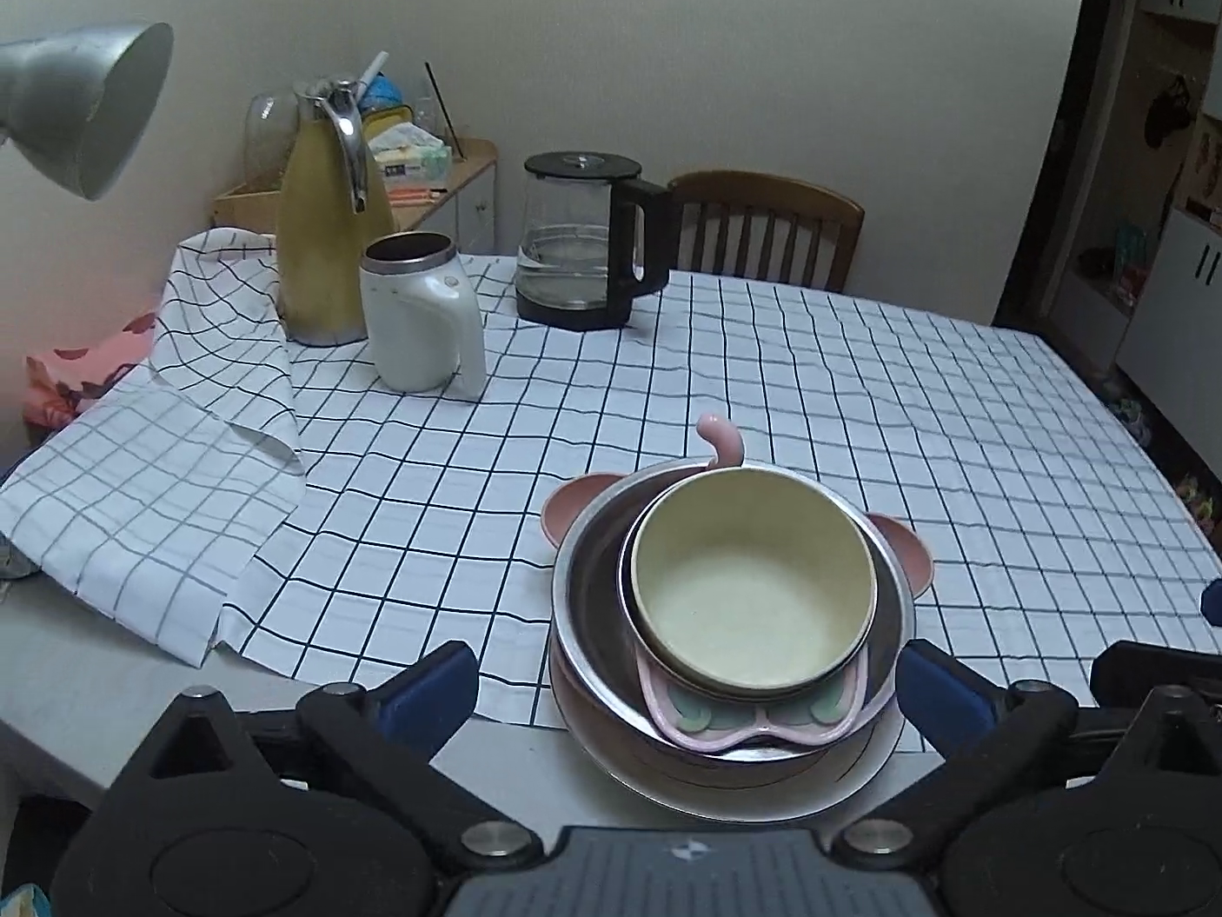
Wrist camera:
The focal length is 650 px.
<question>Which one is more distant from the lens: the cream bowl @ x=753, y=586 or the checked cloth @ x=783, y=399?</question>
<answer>the checked cloth</answer>
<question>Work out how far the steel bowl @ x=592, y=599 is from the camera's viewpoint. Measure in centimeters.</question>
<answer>about 31.5 centimeters</answer>
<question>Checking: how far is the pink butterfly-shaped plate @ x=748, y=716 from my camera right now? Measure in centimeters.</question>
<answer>about 27.4 centimeters</answer>
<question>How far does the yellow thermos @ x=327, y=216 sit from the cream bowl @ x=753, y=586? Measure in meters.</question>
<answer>about 0.549 meters</answer>
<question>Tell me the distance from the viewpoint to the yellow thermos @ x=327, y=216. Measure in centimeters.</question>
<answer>about 53.7 centimeters</answer>
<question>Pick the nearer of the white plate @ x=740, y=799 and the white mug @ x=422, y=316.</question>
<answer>the white plate</answer>
